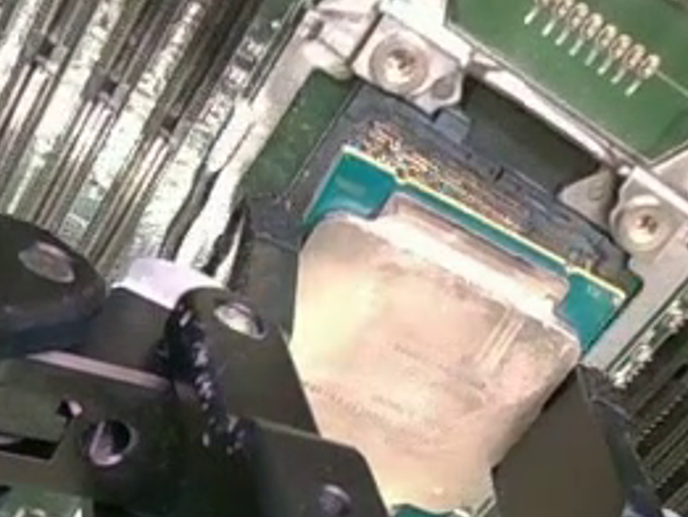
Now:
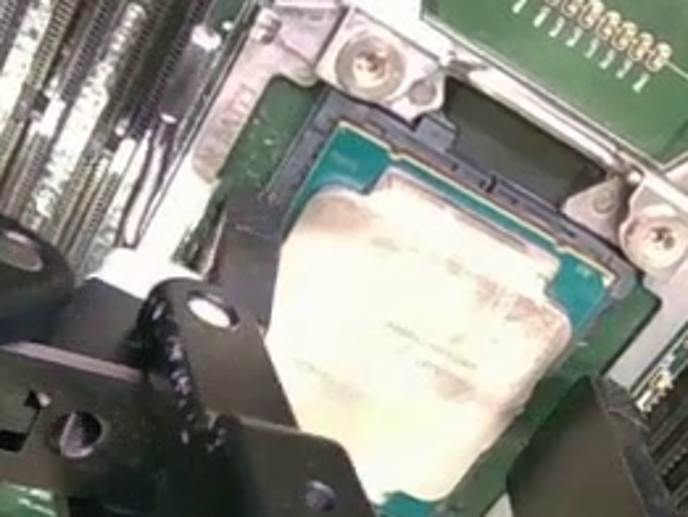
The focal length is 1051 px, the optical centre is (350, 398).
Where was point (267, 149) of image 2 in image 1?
[304, 133]
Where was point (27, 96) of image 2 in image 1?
[96, 78]
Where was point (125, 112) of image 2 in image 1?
[181, 95]
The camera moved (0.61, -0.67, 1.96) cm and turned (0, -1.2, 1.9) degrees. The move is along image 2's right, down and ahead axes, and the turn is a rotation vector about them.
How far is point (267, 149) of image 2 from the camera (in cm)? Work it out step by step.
Match in image 1: (304, 133)
Lens distortion: small
Without the rotation = (304, 133) rotated by (0, 1.2, -1.9) degrees = (317, 135)
Disparity in x = 317 - 267 = 50 px
Pixels from centre = 317 - 350 = -33 px
Depth = (focal length · move right - pixels from centre · move ahead) / disparity = (1051 · 0.61 - (-33) · 1.96) / 50 = (641.11 - (-64.68)) / 50 = 705.79 / 50 = 14.1 cm
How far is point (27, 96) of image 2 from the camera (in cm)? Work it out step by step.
Match in image 1: (96, 78)
Lens distortion: small
Without the rotation = (96, 78) rotated by (0, 1.2, -1.9) degrees = (109, 88)
Disparity in x = 109 - 27 = 82 px
Pixels from centre = 109 - 350 = -241 px
Depth = (focal length · move right - pixels from centre · move ahead) / disparity = (1051 · 0.61 - (-241) · 1.96) / 82 = (641.11 - (-472.36)) / 82 = 1113.47 / 82 = 13.6 cm
